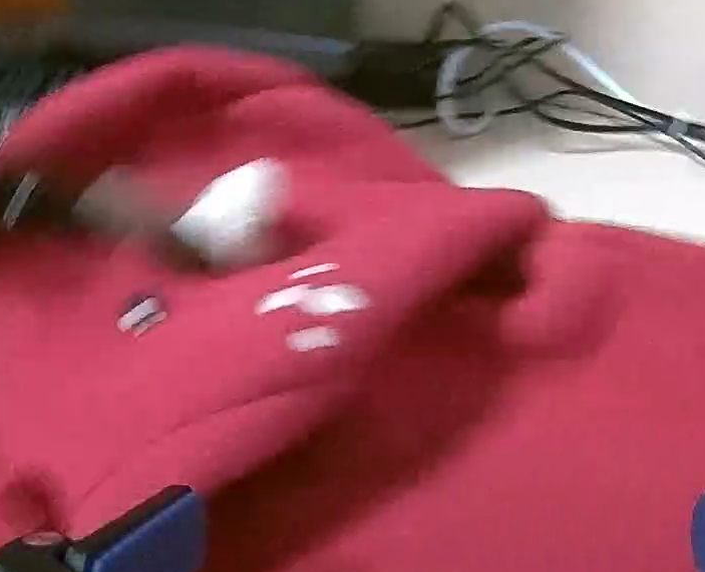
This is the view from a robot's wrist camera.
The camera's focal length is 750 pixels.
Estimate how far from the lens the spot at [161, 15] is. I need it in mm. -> 499mm
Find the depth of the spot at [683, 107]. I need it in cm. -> 54.3cm
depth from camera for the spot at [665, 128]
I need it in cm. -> 55.3cm
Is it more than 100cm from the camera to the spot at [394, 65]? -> no
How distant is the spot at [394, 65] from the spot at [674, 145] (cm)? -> 23.5cm
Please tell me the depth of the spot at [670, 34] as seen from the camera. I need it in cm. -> 51.8cm
